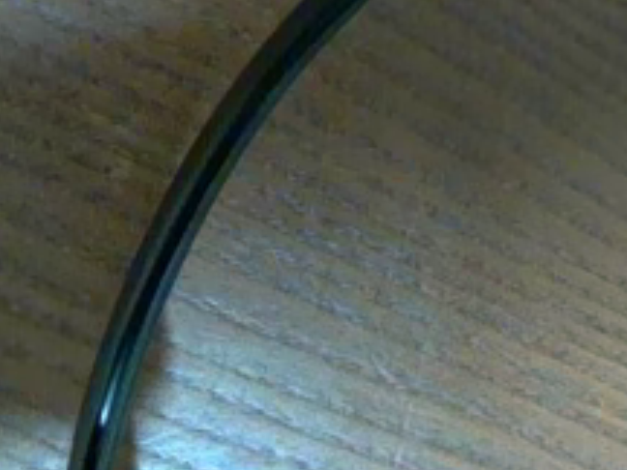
Q1. From where this photo was taken, how far away is the spot at pixel [291, 56]? In mm, please.
A1. 115 mm

Q2. Tell me how far into the scene the spot at pixel [611, 326] sits, measured from the camera. In mm, please.
A2. 127 mm

Q3. What's the z-distance of the spot at pixel [126, 323] from the camera? In mm, please.
A3. 119 mm

Q4. What's the distance to the spot at pixel [477, 105] from the camera position? In mm, please.
A4. 118 mm

